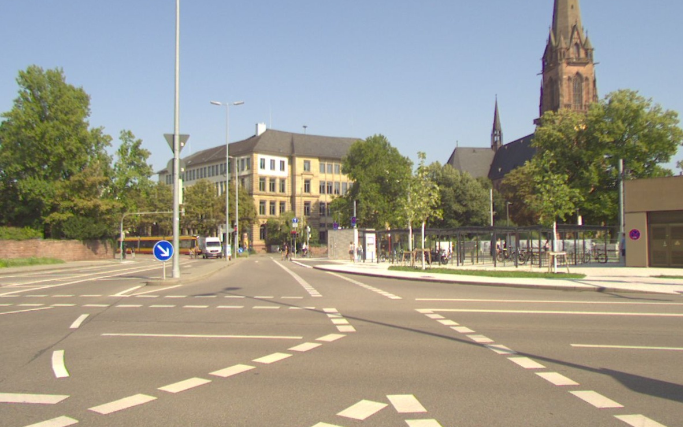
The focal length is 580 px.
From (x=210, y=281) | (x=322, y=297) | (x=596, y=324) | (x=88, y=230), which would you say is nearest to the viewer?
(x=596, y=324)

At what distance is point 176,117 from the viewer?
60.5ft

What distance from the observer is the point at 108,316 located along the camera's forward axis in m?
10.3

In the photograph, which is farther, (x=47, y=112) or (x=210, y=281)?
(x=47, y=112)

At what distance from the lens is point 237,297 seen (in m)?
13.3

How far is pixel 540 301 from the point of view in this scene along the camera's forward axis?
12888 mm

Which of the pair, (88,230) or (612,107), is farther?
(612,107)

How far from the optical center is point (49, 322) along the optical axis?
9594 mm

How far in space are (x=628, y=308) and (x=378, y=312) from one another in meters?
4.94

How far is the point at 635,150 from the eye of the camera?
234 ft

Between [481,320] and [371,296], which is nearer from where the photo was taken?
[481,320]

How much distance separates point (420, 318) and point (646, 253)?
24872mm

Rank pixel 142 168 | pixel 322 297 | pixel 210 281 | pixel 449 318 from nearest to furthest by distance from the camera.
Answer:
1. pixel 449 318
2. pixel 322 297
3. pixel 210 281
4. pixel 142 168

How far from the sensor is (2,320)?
9681mm

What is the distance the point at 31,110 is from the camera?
215ft

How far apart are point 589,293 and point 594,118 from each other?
6458cm

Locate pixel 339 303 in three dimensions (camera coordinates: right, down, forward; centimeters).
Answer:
(-6, 187, 1234)

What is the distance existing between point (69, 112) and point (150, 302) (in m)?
67.4

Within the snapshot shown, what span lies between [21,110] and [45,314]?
70.1m

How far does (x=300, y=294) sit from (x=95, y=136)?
60370 millimetres

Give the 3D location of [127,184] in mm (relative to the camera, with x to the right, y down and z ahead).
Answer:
(-25460, -3306, 67307)

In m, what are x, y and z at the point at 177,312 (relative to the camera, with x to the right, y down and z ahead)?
(-3.15, 1.85, 10.89)

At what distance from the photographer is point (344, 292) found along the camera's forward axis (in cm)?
1515
